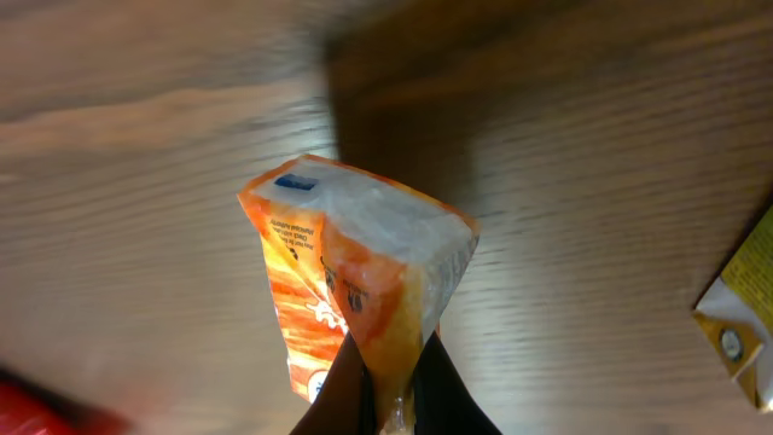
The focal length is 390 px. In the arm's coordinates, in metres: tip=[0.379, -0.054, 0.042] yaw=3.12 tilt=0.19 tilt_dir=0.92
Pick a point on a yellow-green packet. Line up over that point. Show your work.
Yellow-green packet: pixel (733, 308)
Where the gripper would land: (400, 231)
Gap right in the image ≈ 0.109 m
Gap up in the image ≈ -0.013 m
Image right, in the arm's axes = (cos(yaw), sin(yaw)) = (cos(3.12), sin(3.12)) = (-1.000, 0.022)
Image up, in the arm's axes = (-sin(yaw), cos(yaw)) = (-0.022, -1.000)
Move = gap right × image right + gap up × image up = 0.109 × (-1.000, 0.022) + (-0.013) × (-0.022, -1.000) = (-0.109, 0.015) m
Target = tip + move = (0.379, -0.054) + (-0.109, 0.015) = (0.270, -0.039) m
Length of the move = √((-0.109)² + 0.015²) = 0.110 m
Lined up before the move (within 0.02 m)? 0.110 ≥ 0.02, so no
